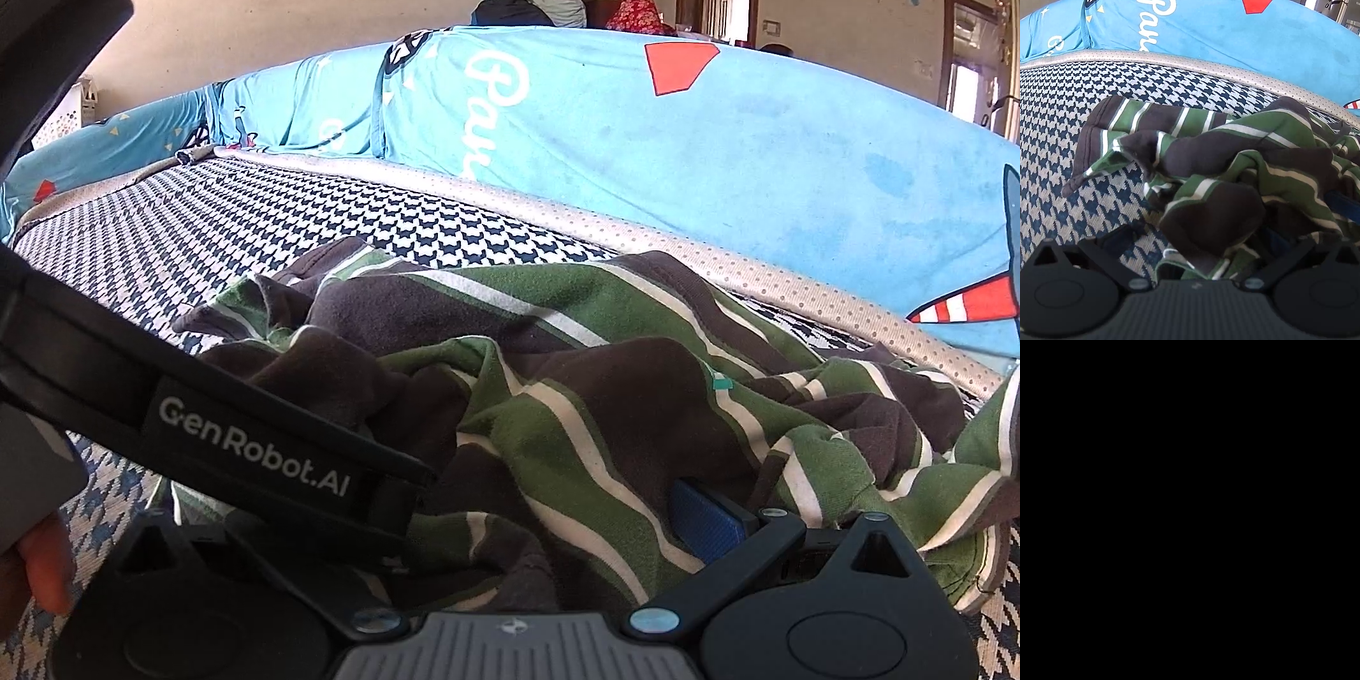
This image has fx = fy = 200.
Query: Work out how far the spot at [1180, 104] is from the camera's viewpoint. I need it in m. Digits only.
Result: 0.237
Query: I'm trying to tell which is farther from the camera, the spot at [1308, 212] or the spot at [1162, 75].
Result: spot at [1162, 75]
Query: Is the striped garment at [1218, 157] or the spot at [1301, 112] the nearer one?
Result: striped garment at [1218, 157]
